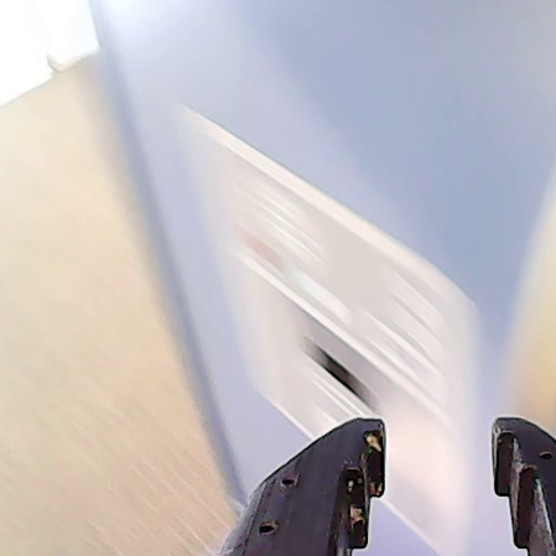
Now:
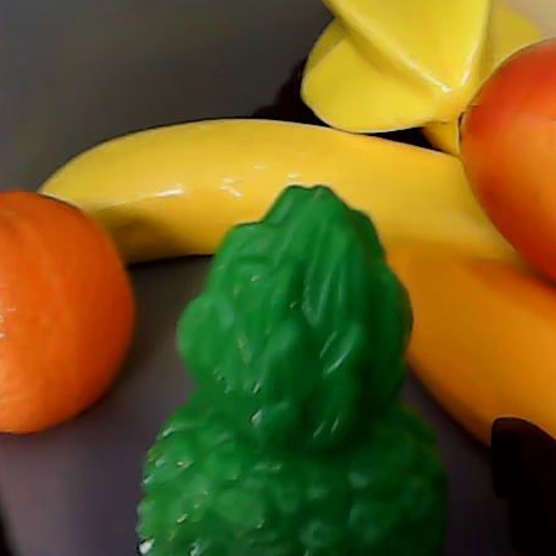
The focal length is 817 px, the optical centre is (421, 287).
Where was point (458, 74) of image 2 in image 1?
out of view
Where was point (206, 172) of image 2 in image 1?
out of view
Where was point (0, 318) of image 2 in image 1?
out of view
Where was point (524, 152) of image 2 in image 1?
out of view
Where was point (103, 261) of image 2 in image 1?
out of view
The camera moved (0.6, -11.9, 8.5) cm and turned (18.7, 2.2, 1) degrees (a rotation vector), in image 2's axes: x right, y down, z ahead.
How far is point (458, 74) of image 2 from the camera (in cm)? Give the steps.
Match in image 1: out of view, so can't triangulate
Depth by eye ≈ 20.8 cm
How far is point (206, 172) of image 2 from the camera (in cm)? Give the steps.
Match in image 1: out of view, so can't triangulate
Depth by eye ≈ 22.3 cm
